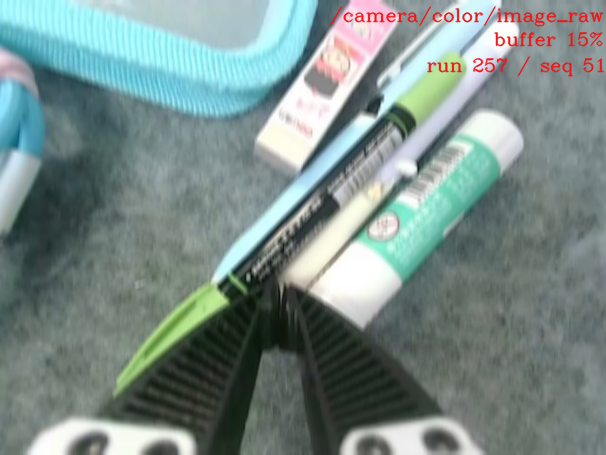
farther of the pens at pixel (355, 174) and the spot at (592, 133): The spot at (592, 133)
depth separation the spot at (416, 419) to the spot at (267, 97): 6 cm
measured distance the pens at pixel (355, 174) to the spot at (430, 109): 3 cm
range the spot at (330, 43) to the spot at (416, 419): 10 cm
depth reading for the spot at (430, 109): 13 cm
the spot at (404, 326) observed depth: 14 cm
